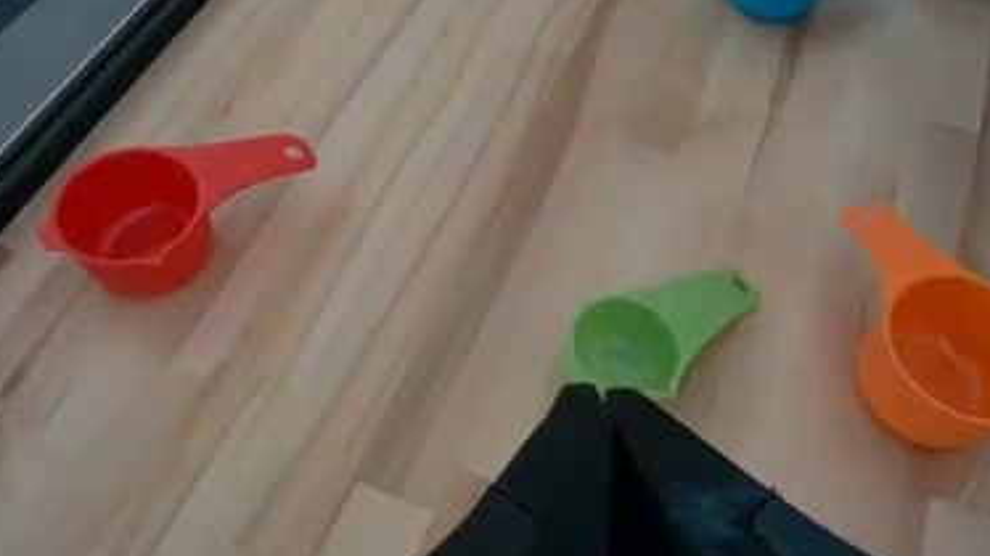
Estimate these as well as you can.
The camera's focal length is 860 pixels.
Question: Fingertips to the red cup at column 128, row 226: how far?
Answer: 17.4 in

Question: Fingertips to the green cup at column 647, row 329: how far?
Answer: 13.7 in

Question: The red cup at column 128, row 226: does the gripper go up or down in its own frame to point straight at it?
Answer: down

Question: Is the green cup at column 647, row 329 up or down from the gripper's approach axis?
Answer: down

